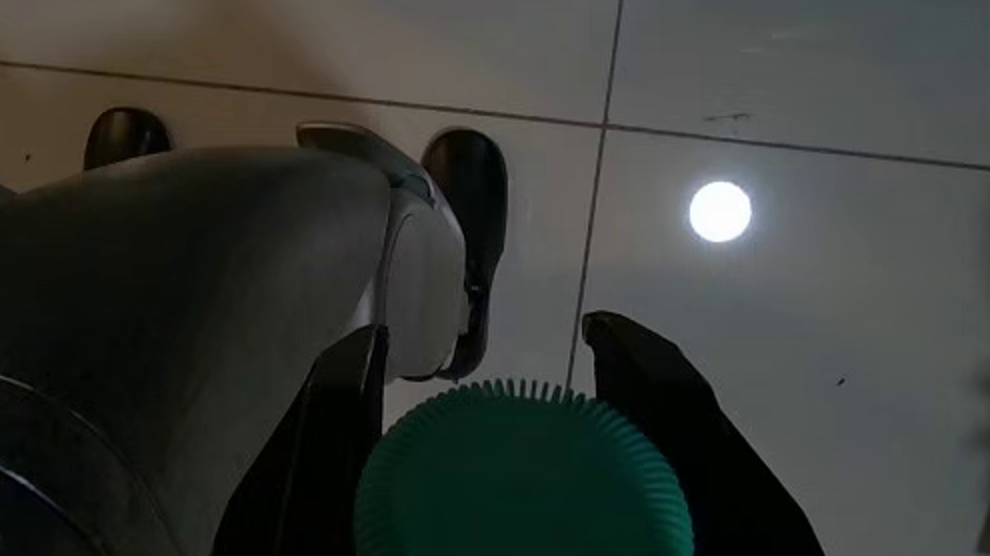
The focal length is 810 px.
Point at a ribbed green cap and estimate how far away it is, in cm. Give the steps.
Position in the image: (525, 523)
Edges: (355, 536), (693, 536)
Apparent size = 693 − 355 = 338 px
Actual size ≈ 3.0 cm
Distance = focal length × actual size / apparent size = 810 × 3.0 / 338 = 7.2 cm
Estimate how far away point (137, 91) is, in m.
0.65
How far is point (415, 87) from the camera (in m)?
0.61
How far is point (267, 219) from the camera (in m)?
0.17
